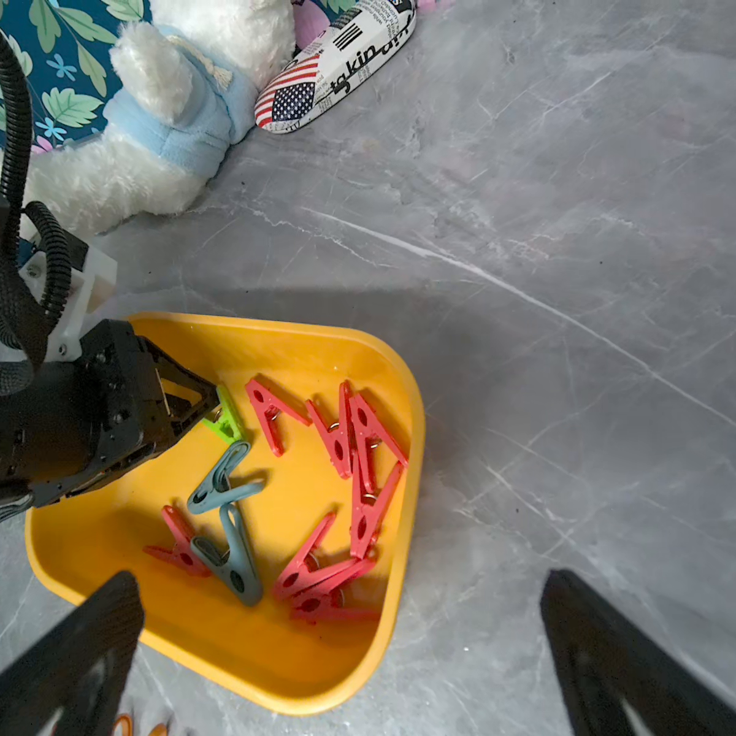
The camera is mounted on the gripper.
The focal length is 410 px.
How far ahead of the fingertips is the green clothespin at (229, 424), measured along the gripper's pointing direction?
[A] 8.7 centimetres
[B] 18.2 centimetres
[B]
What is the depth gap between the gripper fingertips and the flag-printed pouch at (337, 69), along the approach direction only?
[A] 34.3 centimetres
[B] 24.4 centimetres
[A]
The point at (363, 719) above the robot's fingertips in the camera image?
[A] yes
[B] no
[B]
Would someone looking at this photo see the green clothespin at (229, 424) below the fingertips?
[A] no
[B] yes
[A]
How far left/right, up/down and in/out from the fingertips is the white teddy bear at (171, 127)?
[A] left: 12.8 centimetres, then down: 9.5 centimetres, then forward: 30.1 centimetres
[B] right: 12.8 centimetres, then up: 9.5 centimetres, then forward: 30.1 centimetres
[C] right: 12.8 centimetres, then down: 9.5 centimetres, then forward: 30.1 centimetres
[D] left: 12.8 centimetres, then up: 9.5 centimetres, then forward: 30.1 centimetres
[D]
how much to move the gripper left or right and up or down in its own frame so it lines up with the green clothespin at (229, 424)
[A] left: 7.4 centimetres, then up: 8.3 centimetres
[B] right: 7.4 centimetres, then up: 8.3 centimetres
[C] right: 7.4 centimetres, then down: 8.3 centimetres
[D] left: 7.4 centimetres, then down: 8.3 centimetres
[D]
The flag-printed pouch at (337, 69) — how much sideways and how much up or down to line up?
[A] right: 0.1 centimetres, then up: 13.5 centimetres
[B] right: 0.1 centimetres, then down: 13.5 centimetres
[A]
